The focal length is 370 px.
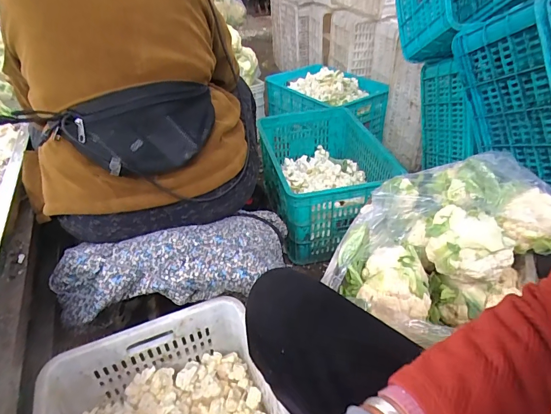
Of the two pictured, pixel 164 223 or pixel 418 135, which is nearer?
pixel 164 223

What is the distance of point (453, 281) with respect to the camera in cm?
80.2

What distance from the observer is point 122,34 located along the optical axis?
64.6cm

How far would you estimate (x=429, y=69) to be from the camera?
3.807 ft

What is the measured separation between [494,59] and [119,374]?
1007 mm

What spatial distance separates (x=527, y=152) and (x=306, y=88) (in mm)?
1115

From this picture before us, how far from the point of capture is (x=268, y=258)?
2.269 ft

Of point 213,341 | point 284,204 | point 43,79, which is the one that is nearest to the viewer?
point 43,79

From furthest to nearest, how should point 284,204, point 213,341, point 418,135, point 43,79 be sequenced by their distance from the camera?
point 418,135
point 284,204
point 213,341
point 43,79

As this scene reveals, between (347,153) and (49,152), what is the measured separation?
40.73 inches

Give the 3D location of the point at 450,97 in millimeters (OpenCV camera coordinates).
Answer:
(508, -316, 1085)

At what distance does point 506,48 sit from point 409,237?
0.438 meters

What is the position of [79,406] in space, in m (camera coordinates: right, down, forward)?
(-0.368, 0.374, 0.703)

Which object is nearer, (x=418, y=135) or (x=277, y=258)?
(x=277, y=258)

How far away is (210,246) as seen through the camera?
2.209ft

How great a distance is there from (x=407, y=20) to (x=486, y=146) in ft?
1.477

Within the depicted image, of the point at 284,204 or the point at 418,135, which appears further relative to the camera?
the point at 418,135

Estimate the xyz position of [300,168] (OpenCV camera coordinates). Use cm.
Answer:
(8.7, -13.6, 130.8)

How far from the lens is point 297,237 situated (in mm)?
1113

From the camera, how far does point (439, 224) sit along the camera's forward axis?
0.761 meters

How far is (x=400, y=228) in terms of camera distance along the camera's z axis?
2.830 ft

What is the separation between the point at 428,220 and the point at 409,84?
749 mm

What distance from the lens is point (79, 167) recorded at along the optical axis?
2.231 feet
